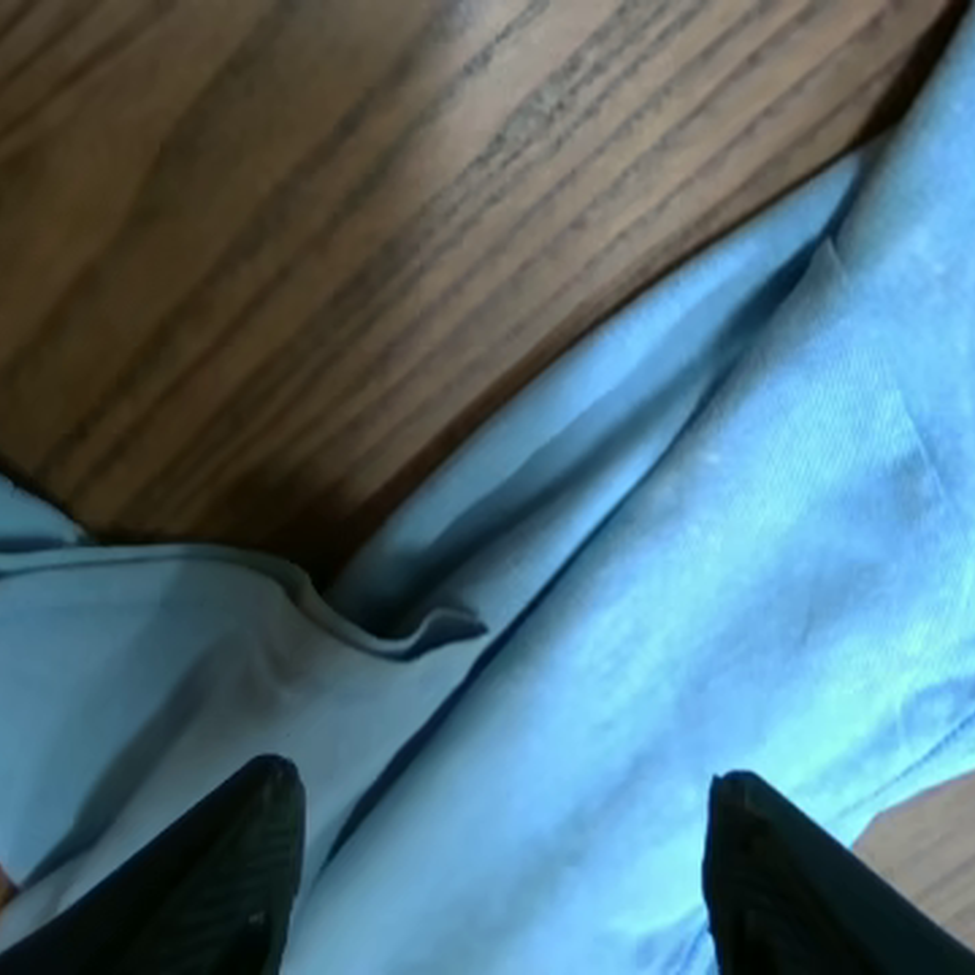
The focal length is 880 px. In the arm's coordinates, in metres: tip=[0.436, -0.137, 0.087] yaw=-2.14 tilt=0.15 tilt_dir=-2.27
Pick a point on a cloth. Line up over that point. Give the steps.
Cloth: pixel (943, 464)
Spot straight below the gripper: (440, 453)
Gap right in the image ≈ 0.094 m
Gap up in the image ≈ 0.003 m
Image right, in the arm's axes = (cos(yaw), sin(yaw)) = (cos(-2.14), sin(-2.14)) = (-0.539, -0.842)
Image up, in the arm's axes = (-sin(yaw), cos(yaw)) = (0.842, -0.539)
Move = gap right × image right + gap up × image up = 0.094 × (-0.539, -0.842) + 0.003 × (0.842, -0.539) = (-0.048, -0.081) m
Goal = tip + move = (0.436, -0.137) + (-0.048, -0.081) = (0.388, -0.218) m
Length of the move = √((-0.048)² + (-0.081)²) = 0.094 m
Lined up to begin with (within 0.02 m)? 0.094 ≥ 0.02, so no
